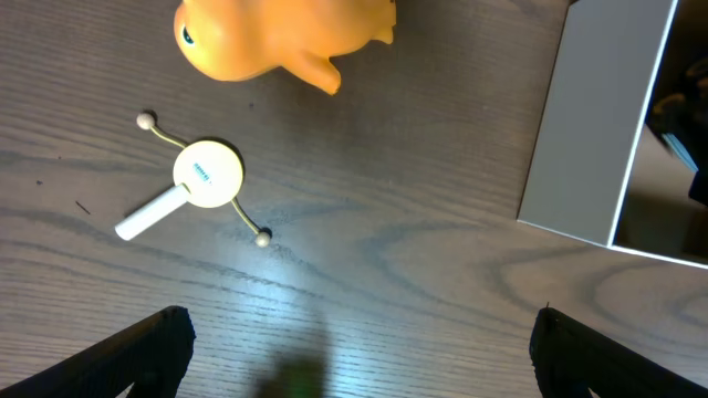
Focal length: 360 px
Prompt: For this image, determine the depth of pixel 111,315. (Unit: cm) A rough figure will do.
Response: Estimated at 28 centimetres.

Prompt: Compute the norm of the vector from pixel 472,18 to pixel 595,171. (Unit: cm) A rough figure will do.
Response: I'd say 15 centimetres.

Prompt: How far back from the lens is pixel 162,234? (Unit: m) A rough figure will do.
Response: Depth: 0.28 metres.

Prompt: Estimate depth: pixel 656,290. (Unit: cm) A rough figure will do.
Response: I'd estimate 34 centimetres.

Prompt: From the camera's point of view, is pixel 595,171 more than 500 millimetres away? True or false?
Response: False.

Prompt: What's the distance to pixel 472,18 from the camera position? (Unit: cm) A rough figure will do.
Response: Pixel 472,18 sits about 29 centimetres away.

